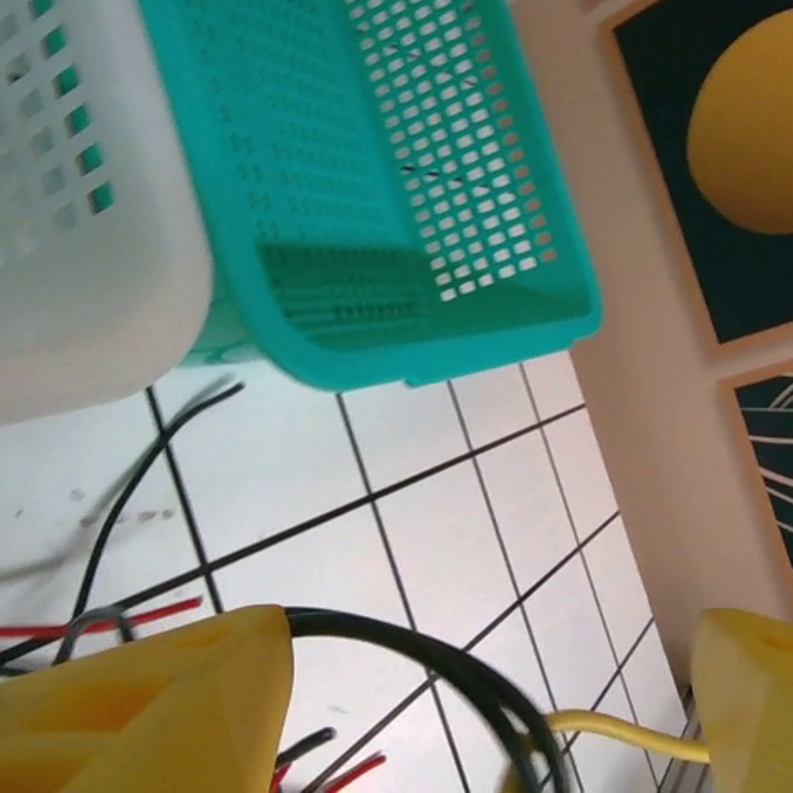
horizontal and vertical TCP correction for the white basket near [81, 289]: Left by 3.9 in and up by 1.0 in.
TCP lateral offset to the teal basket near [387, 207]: Left by 2.4 in.
